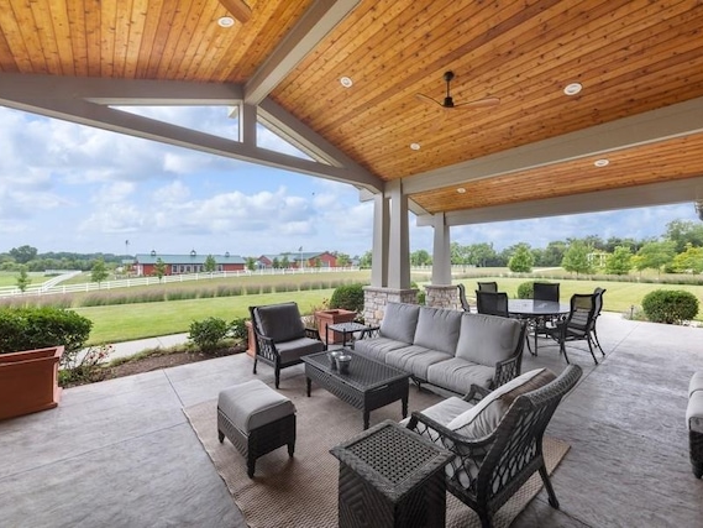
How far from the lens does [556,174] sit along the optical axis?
6317 millimetres

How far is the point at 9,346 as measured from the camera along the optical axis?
12.4 ft

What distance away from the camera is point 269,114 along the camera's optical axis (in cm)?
545

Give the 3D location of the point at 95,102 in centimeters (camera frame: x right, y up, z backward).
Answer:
(-308, 195, -378)

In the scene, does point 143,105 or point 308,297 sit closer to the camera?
point 143,105

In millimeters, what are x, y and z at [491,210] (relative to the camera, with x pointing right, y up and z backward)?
(3866, 1469, -8631)

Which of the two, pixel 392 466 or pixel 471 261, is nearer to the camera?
pixel 392 466

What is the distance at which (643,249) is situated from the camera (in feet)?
34.2

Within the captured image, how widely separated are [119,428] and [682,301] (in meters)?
11.6

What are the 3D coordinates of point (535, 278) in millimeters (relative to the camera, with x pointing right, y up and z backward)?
(6658, -536, -11272)

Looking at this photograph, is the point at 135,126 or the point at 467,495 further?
the point at 135,126

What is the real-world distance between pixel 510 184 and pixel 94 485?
317 inches

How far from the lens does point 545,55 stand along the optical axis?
11.7 ft

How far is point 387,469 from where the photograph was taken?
1.51m

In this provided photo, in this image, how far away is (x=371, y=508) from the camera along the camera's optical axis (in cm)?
146

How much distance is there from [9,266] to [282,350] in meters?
4.45

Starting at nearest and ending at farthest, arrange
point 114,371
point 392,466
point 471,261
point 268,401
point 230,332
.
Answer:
1. point 392,466
2. point 268,401
3. point 114,371
4. point 230,332
5. point 471,261

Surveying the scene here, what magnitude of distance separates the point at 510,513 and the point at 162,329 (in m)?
6.63

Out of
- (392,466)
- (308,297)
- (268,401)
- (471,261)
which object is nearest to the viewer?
(392,466)

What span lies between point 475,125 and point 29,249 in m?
7.37

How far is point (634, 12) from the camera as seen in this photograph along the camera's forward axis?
297cm

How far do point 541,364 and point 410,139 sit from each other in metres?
4.43

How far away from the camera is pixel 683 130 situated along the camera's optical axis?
3.77 m
